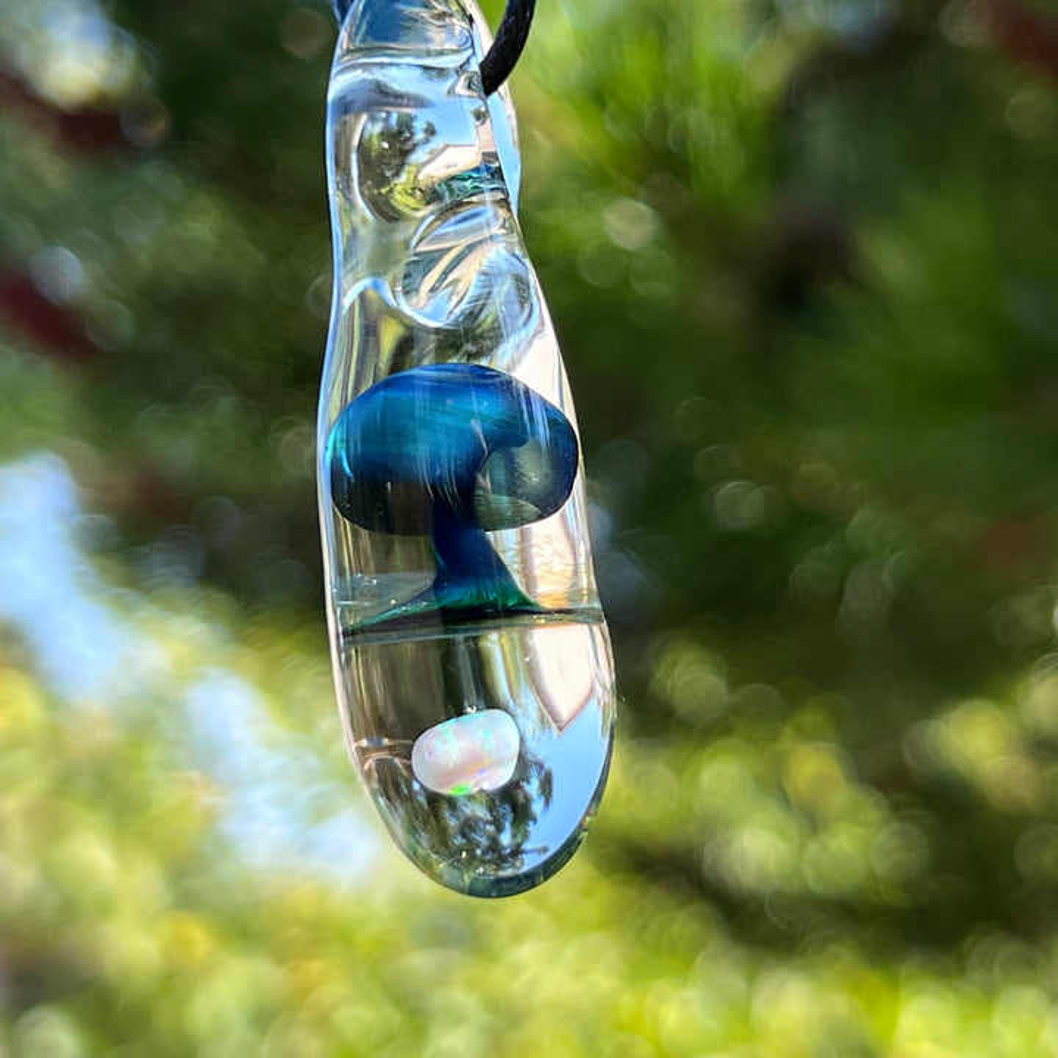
The dark blue swirl in glass — how wide is it in reality (mm)? Format: JSON
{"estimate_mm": 14}
Tell me the distance from the viewpoint to the white opal stone. I need it in mm. Format: JSON
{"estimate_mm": 100}
What is the Euclidean distance between the dark blue swirl in glass @ (453,478) and the white opal stone @ (468,753) (mm)? Format: JSON
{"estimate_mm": 15}
